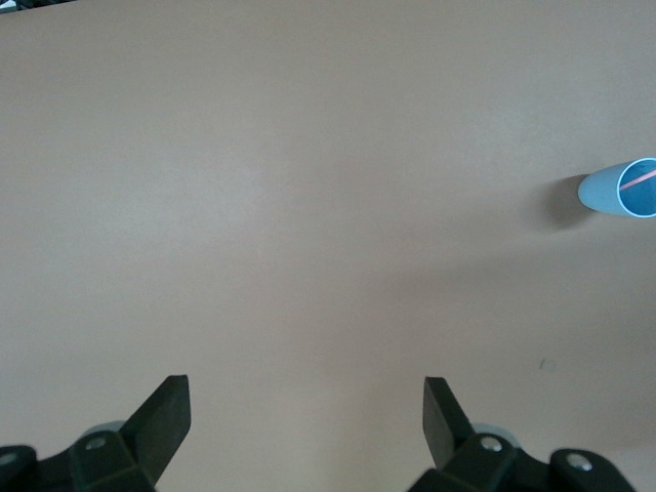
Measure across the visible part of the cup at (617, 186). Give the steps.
True span ≈ 6.6 cm
Opposite edges: (617, 165), (617, 214)
Span in the image = 214 - 165 = 49 px
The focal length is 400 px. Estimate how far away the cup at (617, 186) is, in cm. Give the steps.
Depth = focal length * true span / span in the image = 400 * 6.6 / 49 = 53.9 cm
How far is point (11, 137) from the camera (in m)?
0.604
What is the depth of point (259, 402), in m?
0.652
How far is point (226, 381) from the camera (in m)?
0.648
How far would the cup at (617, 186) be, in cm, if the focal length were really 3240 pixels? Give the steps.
Depth = focal length * true span / span in the image = 3240 * 6.6 / 49 = 436.4 cm
